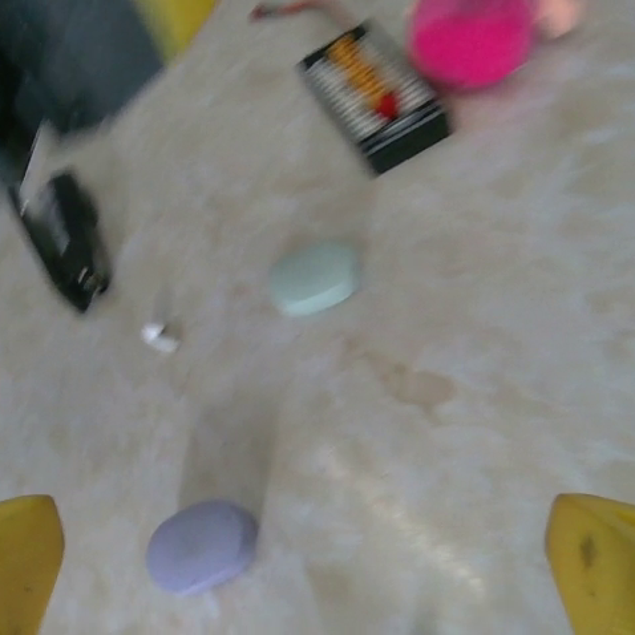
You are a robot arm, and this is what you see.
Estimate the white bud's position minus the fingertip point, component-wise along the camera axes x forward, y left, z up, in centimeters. (28.1, 10.3, 2.6)
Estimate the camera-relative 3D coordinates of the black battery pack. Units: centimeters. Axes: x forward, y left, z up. (39.3, -5.9, 18.2)
